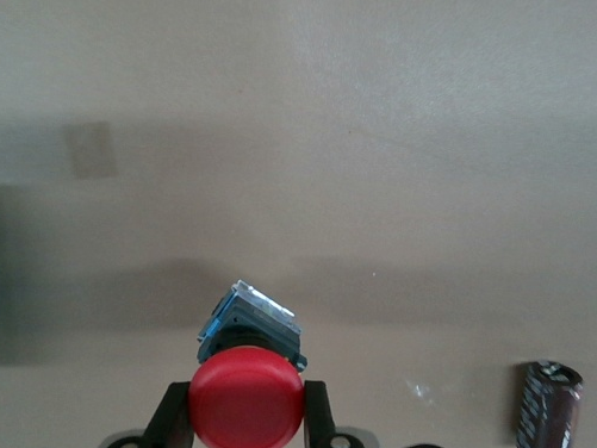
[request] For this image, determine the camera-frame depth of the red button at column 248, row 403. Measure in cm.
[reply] Around 14.4 cm.
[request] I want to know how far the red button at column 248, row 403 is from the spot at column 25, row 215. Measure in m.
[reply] They're about 0.183 m apart.
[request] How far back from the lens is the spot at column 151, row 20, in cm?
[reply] Depth: 23.3 cm.
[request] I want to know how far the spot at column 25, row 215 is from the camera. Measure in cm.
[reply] The depth is 24.9 cm.
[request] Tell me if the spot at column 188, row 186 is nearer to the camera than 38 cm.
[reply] yes
